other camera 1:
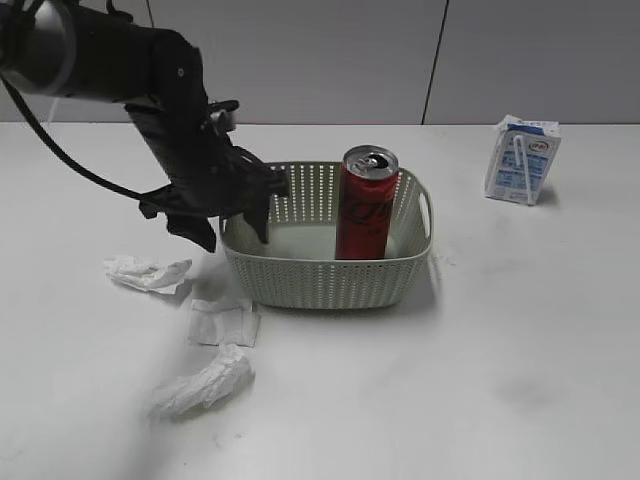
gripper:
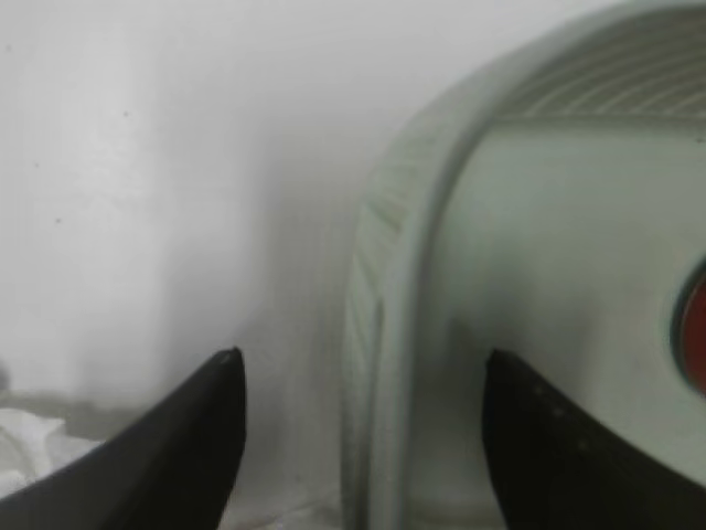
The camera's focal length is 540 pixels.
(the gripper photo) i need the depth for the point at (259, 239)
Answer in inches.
About 5.7 inches

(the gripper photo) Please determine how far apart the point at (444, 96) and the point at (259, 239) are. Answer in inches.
About 2.5 inches

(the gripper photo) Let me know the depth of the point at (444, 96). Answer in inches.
About 5.8 inches

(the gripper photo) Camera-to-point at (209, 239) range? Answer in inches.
About 5.6 inches

